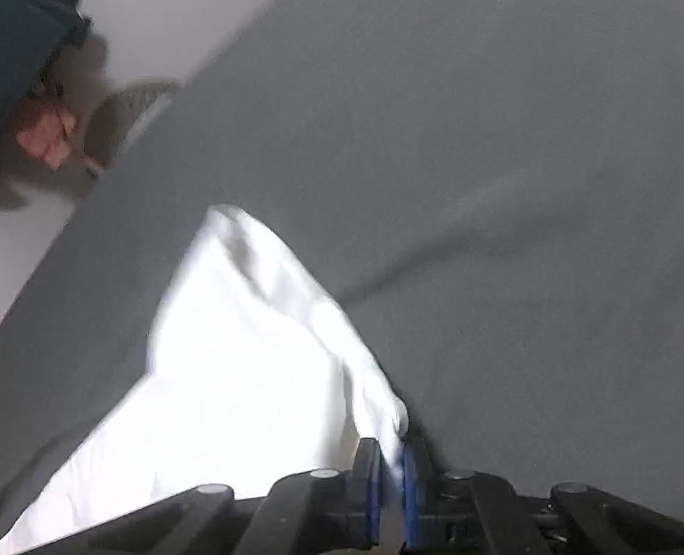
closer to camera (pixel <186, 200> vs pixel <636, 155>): pixel <636, 155>
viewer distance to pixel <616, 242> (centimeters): 16.7
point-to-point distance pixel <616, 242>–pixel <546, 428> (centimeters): 7.2
